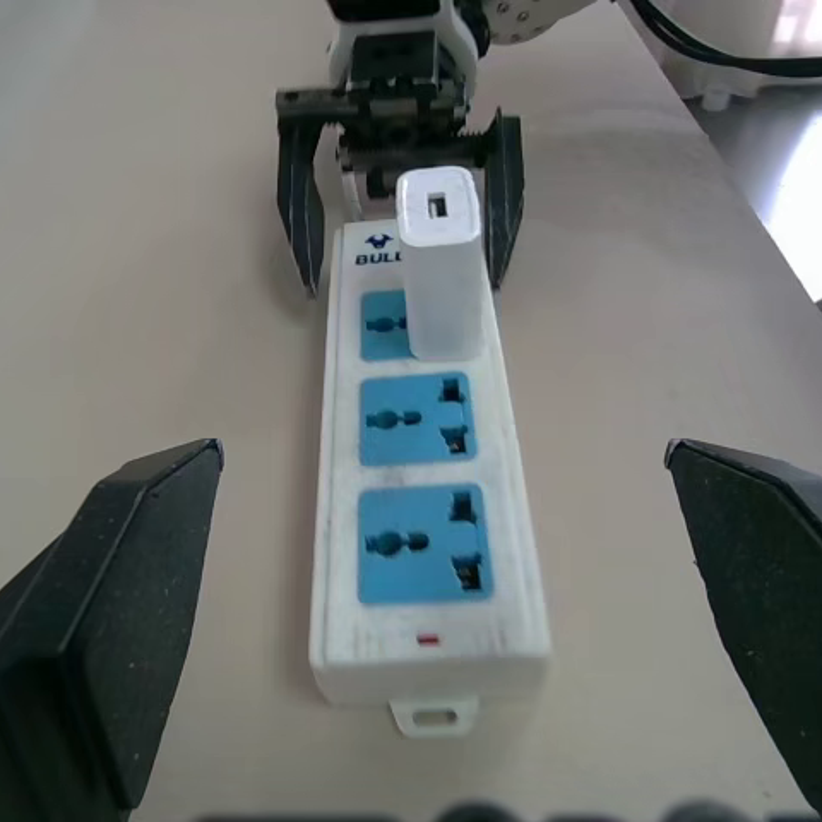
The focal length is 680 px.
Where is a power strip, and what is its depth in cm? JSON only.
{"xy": [430, 624], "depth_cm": 16.4}
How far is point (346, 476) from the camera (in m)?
0.19
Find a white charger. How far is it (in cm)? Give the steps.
Location: (437, 197)
Edge pixels: (434, 169), (452, 358)
Span in the image = √((452 − 434)² + (358 − 169)²) = 190 px
Physical span ≈ 5.7 cm
Distance = focal length × physical span / span in the image = 680 × 5.7 / 190 = 20.4 cm
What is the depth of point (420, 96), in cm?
26.1
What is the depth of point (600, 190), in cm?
32.0
